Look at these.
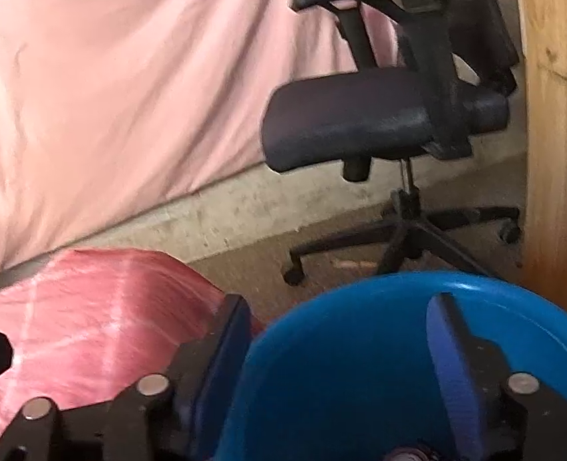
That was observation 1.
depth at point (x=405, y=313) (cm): 33.8
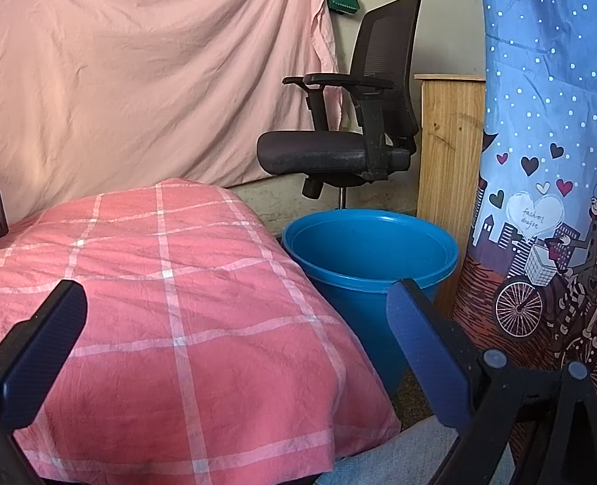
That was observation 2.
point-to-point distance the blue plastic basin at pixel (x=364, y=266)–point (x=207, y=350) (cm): 43.6
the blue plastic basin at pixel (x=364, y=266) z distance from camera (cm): 63.4
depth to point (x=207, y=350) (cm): 24.0
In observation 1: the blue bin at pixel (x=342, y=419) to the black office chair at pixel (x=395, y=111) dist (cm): 44.3
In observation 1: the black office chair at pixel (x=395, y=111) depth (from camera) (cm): 59.1
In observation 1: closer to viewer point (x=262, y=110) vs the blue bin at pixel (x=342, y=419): blue bin at pixel (x=342, y=419)
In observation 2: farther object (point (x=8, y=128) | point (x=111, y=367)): point (x=8, y=128)
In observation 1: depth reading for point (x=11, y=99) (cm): 97.2
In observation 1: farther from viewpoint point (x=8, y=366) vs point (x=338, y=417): point (x=338, y=417)
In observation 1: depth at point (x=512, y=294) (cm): 29.1
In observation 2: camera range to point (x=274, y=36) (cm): 126.7
